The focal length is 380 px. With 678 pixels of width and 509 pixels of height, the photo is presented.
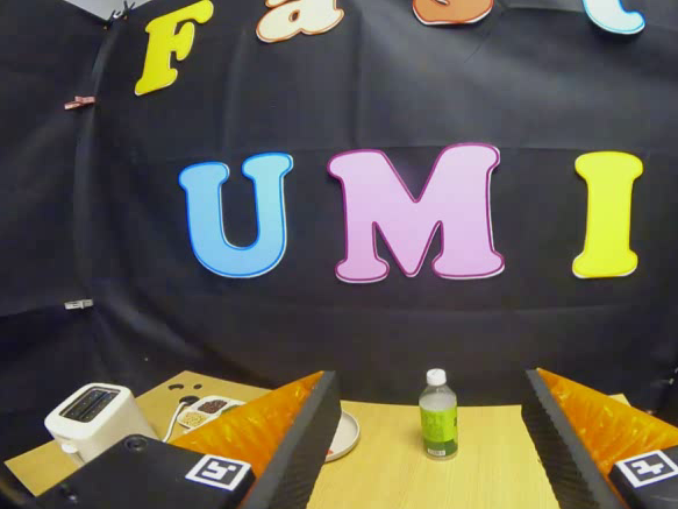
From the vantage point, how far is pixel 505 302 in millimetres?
714

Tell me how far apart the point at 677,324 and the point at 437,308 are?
0.576 m

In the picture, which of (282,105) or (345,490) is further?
(282,105)

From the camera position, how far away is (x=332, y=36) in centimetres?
74.6

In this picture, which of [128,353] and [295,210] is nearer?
[295,210]

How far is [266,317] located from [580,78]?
0.942 meters

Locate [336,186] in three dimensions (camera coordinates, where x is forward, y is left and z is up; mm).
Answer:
(790, 8, 160)

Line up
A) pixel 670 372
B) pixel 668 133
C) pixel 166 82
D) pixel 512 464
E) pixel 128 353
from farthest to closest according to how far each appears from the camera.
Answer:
pixel 128 353, pixel 166 82, pixel 670 372, pixel 668 133, pixel 512 464

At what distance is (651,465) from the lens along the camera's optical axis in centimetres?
5.2

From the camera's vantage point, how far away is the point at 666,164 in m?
0.557

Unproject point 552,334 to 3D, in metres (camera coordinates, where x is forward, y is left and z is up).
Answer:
(0.695, -0.437, -0.205)

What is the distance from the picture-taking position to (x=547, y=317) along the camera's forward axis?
693mm

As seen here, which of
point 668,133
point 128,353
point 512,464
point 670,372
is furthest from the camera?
point 128,353

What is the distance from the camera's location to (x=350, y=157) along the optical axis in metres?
0.765

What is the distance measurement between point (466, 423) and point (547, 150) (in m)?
0.647

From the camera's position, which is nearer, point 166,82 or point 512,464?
point 512,464

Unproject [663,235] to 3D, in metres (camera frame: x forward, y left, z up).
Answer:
(0.587, -0.670, 0.033)

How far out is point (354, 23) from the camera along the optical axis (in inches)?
28.47

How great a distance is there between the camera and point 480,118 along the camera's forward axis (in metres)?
0.674

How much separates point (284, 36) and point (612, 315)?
41.98 inches

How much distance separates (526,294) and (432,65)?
1.914 ft

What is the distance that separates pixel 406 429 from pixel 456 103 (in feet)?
2.480

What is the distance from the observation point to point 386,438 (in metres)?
0.650
